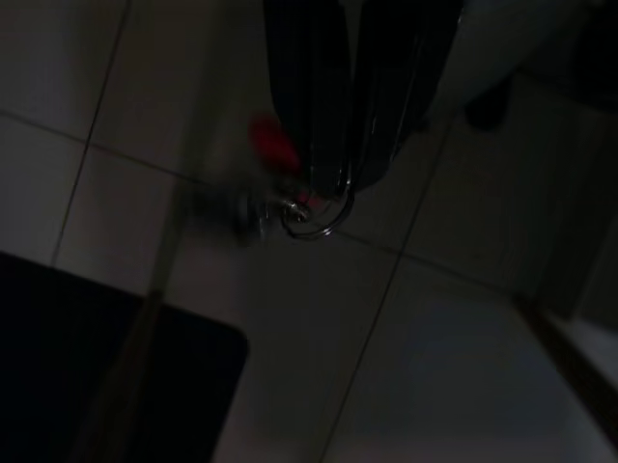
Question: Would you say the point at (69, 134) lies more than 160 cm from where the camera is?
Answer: no

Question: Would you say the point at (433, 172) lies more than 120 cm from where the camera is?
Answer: no

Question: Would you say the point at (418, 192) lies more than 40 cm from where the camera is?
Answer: yes

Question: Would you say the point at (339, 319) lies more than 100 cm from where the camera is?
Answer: no

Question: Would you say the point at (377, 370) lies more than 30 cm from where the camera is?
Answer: yes

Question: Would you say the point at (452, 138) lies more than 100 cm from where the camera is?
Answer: no

